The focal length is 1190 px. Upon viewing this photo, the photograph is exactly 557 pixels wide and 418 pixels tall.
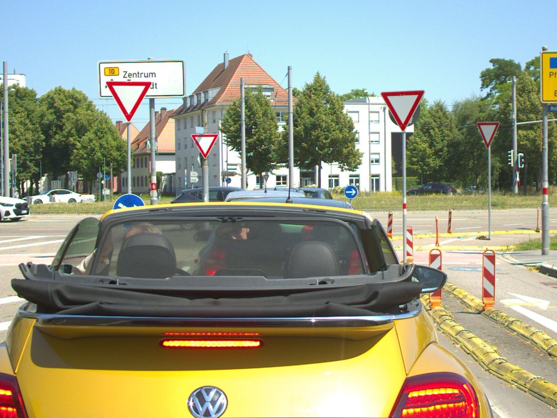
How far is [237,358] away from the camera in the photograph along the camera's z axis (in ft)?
11.4

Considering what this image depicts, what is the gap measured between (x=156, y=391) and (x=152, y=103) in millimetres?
18219

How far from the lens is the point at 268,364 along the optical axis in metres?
3.51

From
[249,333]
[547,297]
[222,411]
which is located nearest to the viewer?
[222,411]

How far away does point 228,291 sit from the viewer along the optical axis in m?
4.67

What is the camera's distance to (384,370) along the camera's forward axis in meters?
3.54

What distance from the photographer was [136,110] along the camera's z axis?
21342 millimetres

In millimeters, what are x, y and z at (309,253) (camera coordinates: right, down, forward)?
(121, 174, 4668)

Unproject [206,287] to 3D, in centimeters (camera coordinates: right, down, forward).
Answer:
(-28, 31, 466)

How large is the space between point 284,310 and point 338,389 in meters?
0.43

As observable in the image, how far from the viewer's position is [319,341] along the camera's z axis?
341cm

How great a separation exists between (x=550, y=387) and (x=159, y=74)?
58.6ft

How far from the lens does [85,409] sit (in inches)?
134

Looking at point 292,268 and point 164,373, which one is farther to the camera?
point 292,268

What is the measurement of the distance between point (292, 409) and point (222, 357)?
0.92 feet

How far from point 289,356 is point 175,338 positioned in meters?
0.35

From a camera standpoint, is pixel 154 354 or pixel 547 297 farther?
pixel 547 297

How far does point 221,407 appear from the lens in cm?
338

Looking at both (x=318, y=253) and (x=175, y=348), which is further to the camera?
(x=318, y=253)

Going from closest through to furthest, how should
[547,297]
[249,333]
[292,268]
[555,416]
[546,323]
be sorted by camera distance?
[249,333] → [292,268] → [555,416] → [546,323] → [547,297]

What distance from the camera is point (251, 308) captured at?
377 cm

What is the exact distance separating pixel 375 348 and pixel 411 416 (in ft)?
0.80

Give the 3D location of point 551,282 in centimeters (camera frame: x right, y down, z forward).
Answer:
(448, 120, 1949)
